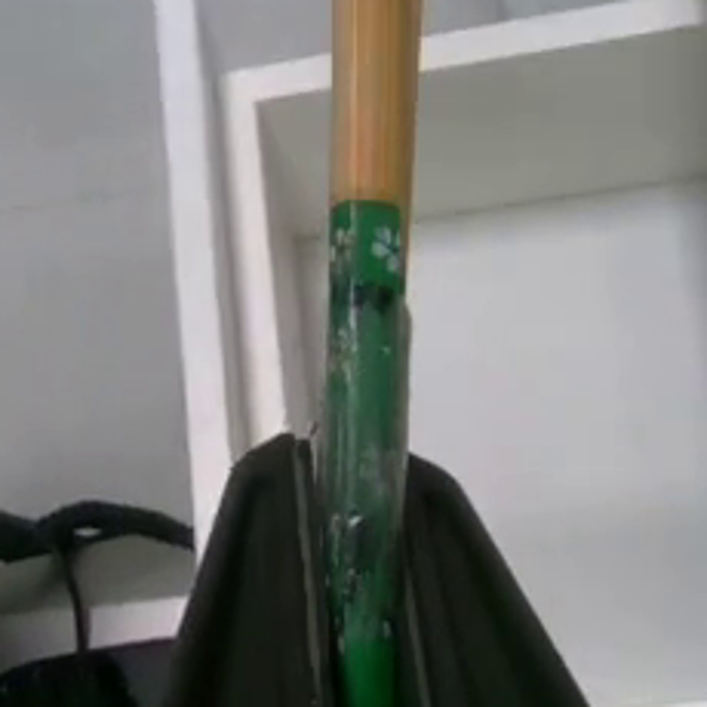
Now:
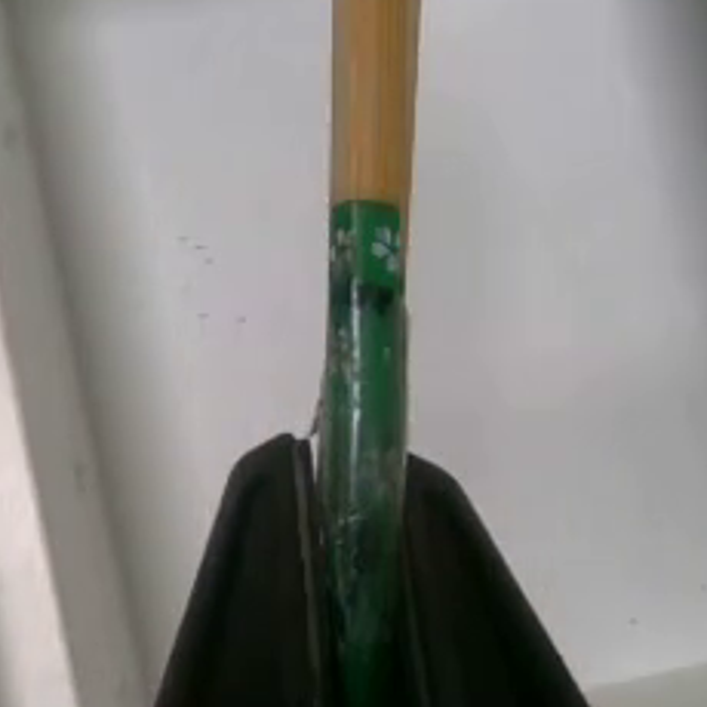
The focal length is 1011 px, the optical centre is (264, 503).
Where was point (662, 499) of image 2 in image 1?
[693, 597]
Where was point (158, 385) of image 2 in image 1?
hidden
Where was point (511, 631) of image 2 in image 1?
on the gripper
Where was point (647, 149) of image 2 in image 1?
out of view
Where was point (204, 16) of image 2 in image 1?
[415, 267]
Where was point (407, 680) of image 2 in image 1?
on the gripper
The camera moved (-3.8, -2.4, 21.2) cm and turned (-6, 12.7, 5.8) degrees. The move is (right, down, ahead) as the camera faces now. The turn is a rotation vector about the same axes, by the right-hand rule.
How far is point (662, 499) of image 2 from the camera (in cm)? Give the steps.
Same point in image 1: (693, 597)
Lens distortion: small
Corrected for the turn = (693, 597) rotated by (6, -12.7, -5.8) degrees = (449, 458)
Parallax in x = 449 - 662 = -213 px
Pixels from centre = 449 - 264 = 185 px
Depth = (focal length * move right - pixels from centre * move ahead) / parallax = (1011 * (-3.8) - 185 * 21.2) / (-213) = (-3841.8 - 3922) / (-213) = -7763.8 / (-213) = 36.4 cm
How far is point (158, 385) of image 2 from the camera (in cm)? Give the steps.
Same point in image 1: hidden, so can't triangulate
Depth: about 35.6 cm
